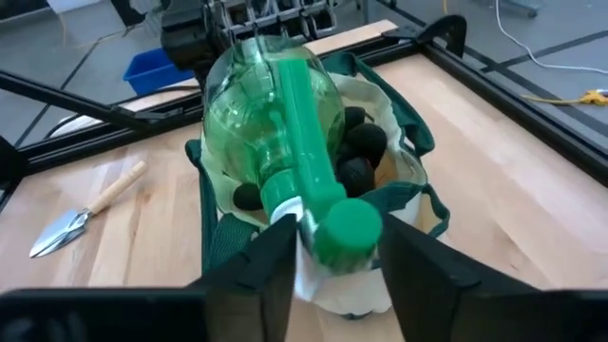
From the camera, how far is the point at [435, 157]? 36.5 cm
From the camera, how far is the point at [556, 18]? 225.4 cm
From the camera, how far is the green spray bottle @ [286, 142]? 13.1 cm
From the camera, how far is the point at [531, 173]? 32.2 cm
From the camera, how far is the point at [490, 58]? 206.3 cm
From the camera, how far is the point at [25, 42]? 462.9 cm
